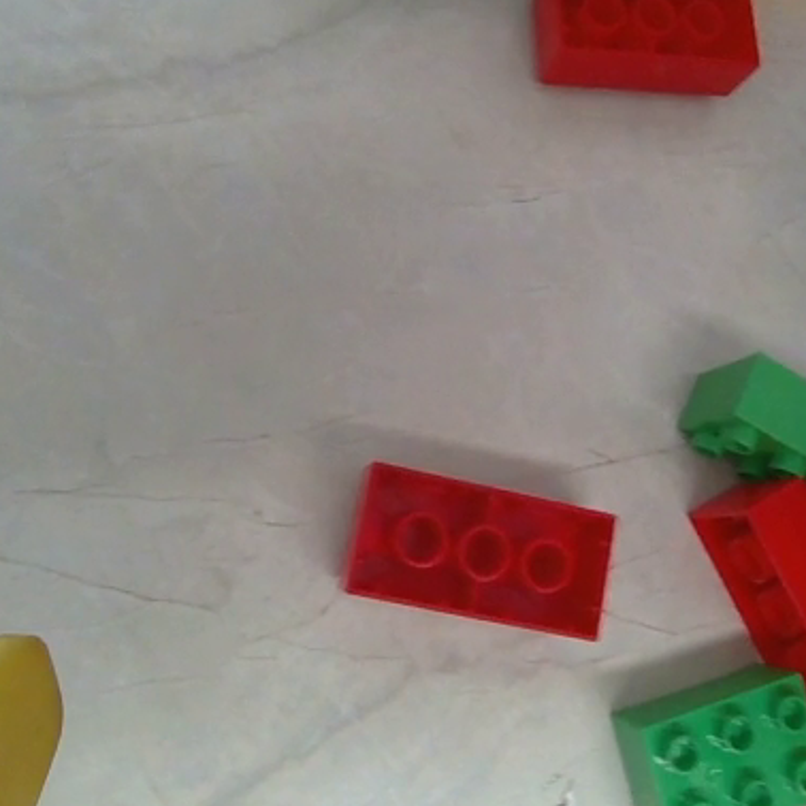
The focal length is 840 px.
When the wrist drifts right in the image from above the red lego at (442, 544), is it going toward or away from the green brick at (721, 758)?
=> Toward.
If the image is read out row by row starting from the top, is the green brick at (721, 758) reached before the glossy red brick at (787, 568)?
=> No.
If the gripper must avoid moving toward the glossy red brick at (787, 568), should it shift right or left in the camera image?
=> Left.
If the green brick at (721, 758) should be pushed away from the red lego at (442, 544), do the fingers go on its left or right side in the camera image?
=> Left.
